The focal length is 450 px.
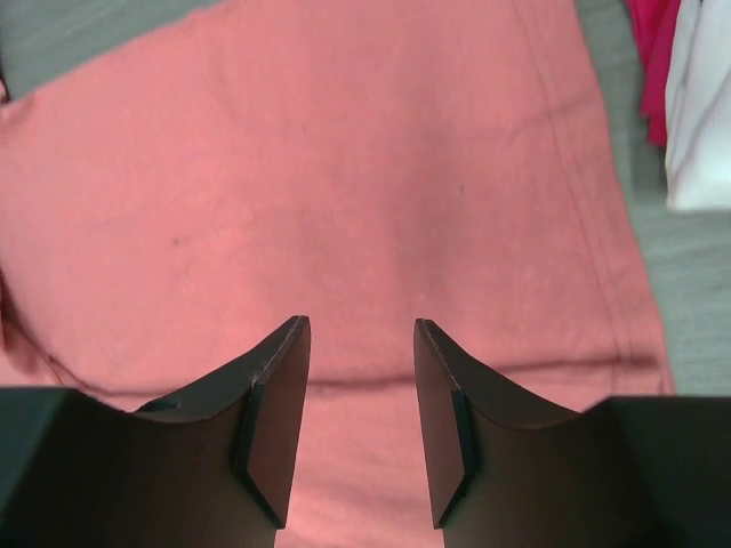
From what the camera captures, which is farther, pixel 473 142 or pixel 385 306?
pixel 385 306

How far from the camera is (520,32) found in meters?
0.21

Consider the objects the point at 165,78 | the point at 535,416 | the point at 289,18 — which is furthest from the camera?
the point at 165,78

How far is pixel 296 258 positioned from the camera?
10.39 inches

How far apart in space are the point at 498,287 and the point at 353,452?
13.3cm

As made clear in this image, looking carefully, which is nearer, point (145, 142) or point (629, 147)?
point (629, 147)

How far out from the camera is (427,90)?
0.23 meters

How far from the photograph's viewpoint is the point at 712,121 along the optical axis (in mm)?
155

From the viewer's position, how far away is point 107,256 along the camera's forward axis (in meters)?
0.31

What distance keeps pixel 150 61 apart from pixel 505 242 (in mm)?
243

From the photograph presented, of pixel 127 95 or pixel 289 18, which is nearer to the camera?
pixel 289 18

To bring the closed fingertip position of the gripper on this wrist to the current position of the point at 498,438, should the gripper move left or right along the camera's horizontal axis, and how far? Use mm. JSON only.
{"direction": "right", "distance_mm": 19}

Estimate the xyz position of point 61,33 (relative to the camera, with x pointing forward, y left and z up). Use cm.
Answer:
(29.9, 20.7, 16.2)

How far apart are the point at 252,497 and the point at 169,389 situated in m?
0.26

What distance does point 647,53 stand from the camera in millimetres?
190

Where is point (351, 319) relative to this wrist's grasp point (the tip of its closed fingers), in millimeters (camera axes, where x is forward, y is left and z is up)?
(109, 6, -8)

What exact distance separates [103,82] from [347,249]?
0.20 m

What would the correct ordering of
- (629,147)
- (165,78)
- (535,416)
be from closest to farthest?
(535,416) → (629,147) → (165,78)

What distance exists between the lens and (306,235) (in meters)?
0.26

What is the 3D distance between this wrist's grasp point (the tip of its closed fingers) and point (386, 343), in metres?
0.11

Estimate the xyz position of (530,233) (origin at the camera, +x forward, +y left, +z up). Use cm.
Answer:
(22.0, -8.0, 2.0)

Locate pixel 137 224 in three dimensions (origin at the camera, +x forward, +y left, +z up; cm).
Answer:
(30.0, 15.5, 3.3)

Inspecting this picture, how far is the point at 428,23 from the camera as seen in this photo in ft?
0.73

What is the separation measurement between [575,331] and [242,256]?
0.19m

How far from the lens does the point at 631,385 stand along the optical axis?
0.21 metres

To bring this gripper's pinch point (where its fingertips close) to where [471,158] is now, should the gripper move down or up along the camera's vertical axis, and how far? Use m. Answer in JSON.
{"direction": "up", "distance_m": 0.076}
